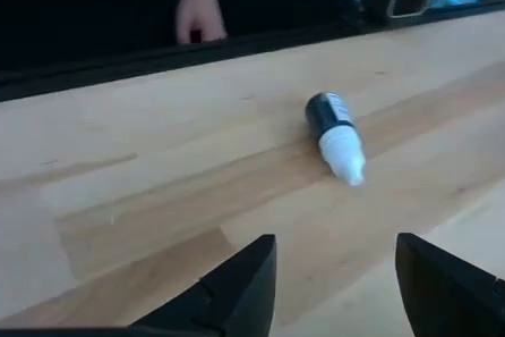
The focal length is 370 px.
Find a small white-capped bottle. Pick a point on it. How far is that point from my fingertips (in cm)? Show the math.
Where the fingertips would meet: at (345, 255), depth ≈ 10.9 cm
Small white-capped bottle: at (327, 111), depth ≈ 16.7 cm
Forward = object depth - fingertip depth = 16.7 - 10.9 = 5.8 cm
Right of the fingertips ≈ -0.2 cm
Down from the fingertips ≈ -5.5 cm
Distance = √(forward² + right² + down²) = √(5.8² + (-0.2)² + (-5.5)²) = 8.0 cm
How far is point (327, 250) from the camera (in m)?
0.139
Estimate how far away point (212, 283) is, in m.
0.074
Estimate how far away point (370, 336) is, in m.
0.121
